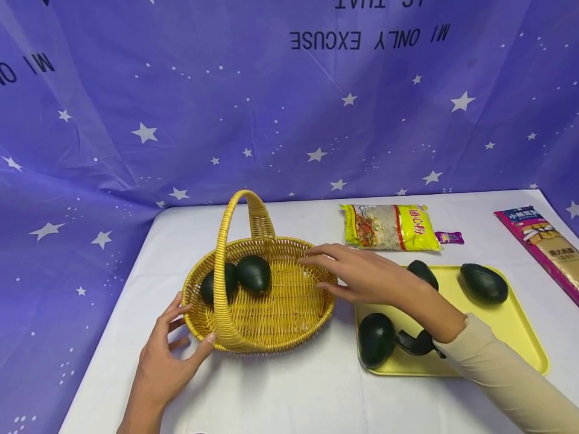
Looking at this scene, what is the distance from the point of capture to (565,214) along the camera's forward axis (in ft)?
2.078

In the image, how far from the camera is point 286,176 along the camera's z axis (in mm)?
668

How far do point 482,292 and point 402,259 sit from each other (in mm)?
165

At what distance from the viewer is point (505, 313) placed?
0.487 meters

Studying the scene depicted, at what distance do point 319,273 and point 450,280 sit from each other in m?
0.260

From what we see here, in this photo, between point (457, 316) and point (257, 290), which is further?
point (257, 290)

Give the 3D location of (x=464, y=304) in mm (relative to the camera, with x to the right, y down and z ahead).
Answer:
(325, 181, 504)

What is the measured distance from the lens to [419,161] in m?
0.665

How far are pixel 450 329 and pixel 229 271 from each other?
15.10 inches

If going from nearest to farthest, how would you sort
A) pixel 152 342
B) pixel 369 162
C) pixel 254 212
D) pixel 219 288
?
pixel 219 288 → pixel 152 342 → pixel 254 212 → pixel 369 162

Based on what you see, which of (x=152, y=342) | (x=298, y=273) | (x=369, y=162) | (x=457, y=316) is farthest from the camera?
(x=369, y=162)

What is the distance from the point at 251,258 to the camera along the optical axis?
0.559 meters

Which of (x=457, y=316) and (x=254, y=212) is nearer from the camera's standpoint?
(x=457, y=316)

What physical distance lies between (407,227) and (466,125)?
279mm

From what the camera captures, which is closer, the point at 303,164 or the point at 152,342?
the point at 152,342

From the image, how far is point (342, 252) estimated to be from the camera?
41.5 centimetres

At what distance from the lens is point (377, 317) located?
0.470m

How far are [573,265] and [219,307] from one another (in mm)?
684

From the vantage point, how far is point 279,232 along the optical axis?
0.713m

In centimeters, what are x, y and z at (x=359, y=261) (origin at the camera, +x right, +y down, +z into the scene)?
(10.0, 7.0, 39.5)

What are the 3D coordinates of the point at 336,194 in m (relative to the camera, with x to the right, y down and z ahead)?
(0.124, -0.066, 0.747)

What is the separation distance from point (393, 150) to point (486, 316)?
42.1 cm

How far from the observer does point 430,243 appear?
0.591 meters
